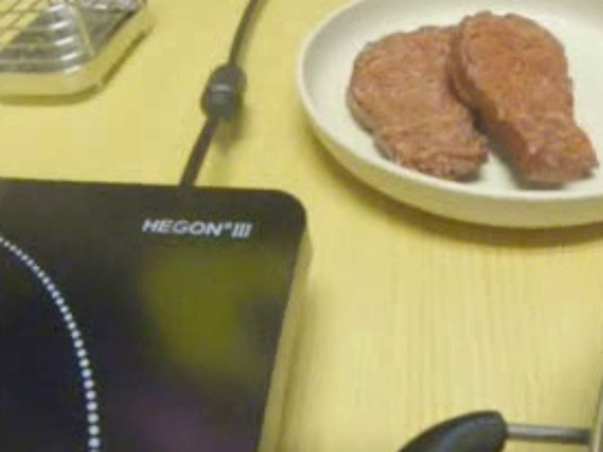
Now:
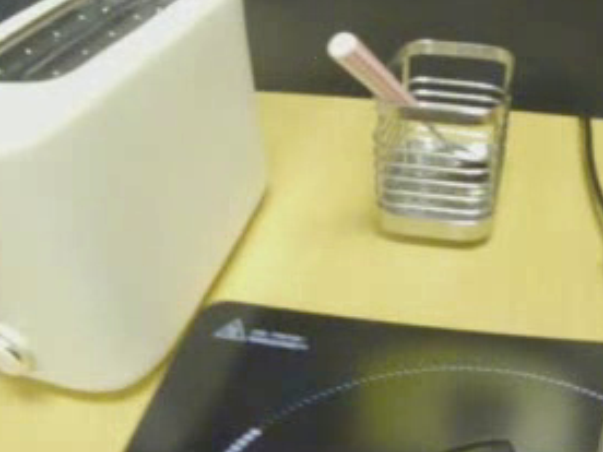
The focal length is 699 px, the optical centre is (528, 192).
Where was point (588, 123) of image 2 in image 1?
out of view
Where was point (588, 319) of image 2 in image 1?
[153, 175]
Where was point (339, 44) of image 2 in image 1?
out of view
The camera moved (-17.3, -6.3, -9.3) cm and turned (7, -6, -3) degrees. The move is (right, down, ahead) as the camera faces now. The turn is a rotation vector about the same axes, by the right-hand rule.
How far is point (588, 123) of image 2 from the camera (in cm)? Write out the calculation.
Match in image 1: out of view, so can't triangulate
Depth ≈ 58.1 cm
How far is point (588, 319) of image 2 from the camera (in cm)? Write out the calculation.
Match in image 1: (153, 175)
Lens distortion: too large to triangulate
Depth ≈ 39.2 cm
